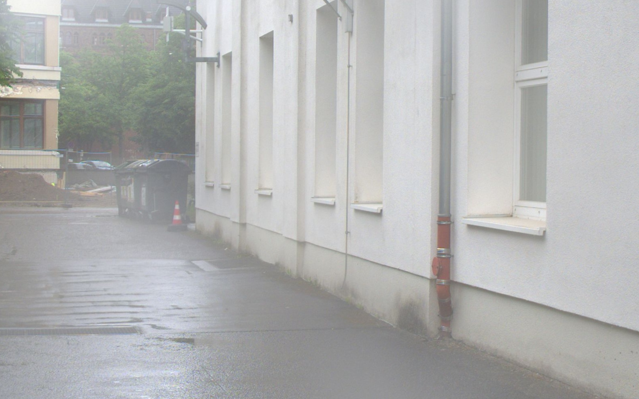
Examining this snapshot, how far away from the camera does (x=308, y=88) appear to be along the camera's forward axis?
1723 cm

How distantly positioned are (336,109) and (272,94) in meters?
3.97

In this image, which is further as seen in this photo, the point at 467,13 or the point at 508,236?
the point at 467,13

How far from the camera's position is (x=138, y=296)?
15.8 metres

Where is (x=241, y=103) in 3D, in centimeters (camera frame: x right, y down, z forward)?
(-137, -167, 2424)

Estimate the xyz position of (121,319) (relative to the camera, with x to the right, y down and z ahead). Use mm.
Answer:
(-1993, 1197, 13955)

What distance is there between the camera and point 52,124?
69613 mm

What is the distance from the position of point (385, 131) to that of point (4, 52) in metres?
23.1

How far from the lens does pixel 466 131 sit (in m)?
11.8

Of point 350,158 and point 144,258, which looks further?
point 144,258

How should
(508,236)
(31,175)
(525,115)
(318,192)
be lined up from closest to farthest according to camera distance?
(508,236)
(525,115)
(318,192)
(31,175)

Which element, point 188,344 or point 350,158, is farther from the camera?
point 350,158

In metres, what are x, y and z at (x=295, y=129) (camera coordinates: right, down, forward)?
(-0.32, -0.93, 18.40)

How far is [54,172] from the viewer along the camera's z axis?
69.4 m

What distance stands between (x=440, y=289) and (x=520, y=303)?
1608mm

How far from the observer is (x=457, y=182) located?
11821 millimetres

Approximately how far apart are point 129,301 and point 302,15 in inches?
173

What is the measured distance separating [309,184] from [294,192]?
4.63 feet

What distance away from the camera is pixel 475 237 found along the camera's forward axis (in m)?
11.5

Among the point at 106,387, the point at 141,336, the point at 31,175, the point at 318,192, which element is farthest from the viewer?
the point at 31,175

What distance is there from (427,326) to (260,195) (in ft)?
30.0

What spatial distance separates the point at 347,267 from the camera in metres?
15.6

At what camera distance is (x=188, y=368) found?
10.7 metres
